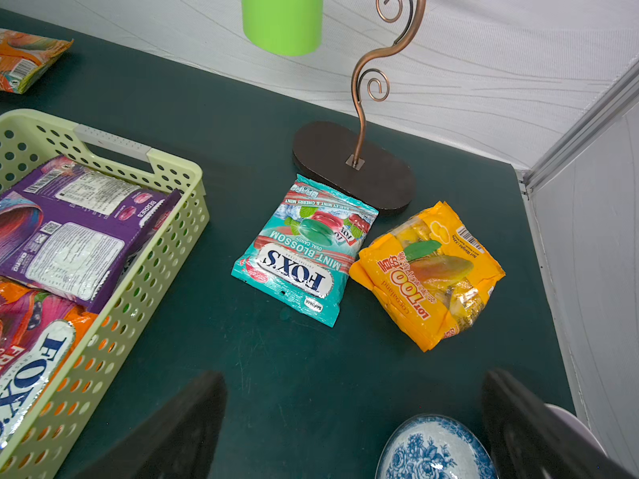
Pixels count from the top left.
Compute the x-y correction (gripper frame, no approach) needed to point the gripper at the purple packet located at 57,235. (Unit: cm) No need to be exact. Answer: left 29 cm, down 3 cm
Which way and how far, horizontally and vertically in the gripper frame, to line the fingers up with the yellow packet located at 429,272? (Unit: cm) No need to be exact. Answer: right 10 cm, down 11 cm
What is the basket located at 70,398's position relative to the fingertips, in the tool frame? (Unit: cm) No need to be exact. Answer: left 22 cm, down 11 cm, forward 7 cm
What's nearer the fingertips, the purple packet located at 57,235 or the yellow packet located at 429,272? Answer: the yellow packet
